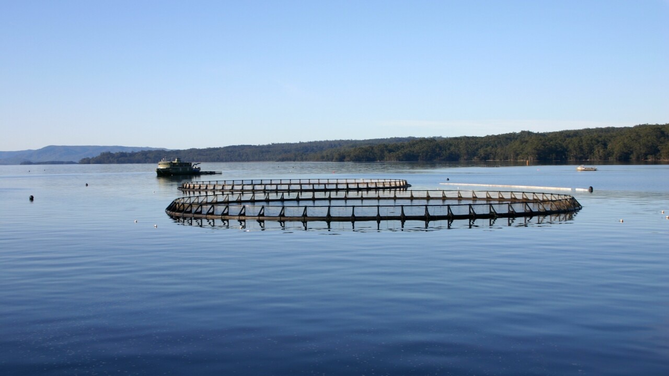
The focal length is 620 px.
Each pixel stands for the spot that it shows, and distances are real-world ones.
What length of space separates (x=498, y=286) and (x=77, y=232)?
40.2 metres

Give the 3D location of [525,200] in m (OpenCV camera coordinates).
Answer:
(20.90, 1.40, 68.25)

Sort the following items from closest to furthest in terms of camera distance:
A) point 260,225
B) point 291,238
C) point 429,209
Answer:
point 291,238 < point 260,225 < point 429,209

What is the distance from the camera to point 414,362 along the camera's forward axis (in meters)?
18.7

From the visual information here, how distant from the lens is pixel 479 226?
54.9 m

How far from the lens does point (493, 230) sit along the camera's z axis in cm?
5234

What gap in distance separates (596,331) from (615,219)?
44.2 m

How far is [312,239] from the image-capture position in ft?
155

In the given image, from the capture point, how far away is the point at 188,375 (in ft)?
59.0

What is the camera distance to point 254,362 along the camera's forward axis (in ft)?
62.2

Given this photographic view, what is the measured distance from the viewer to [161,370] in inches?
725

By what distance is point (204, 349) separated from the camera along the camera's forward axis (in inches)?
795

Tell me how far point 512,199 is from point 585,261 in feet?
117

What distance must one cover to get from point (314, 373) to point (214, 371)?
9.69 ft

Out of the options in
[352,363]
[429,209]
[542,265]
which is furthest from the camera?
[429,209]

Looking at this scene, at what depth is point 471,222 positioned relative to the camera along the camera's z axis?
58.3 metres

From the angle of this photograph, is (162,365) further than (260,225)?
No

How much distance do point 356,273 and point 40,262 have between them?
19.9 metres

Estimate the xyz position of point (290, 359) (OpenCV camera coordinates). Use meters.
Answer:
(-1.36, 5.26, 19.17)

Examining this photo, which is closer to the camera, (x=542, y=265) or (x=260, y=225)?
(x=542, y=265)

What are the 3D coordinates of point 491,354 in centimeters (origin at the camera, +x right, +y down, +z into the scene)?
(489, 519, 1944)

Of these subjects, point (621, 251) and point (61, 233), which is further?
point (61, 233)

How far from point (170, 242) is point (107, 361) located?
28618mm
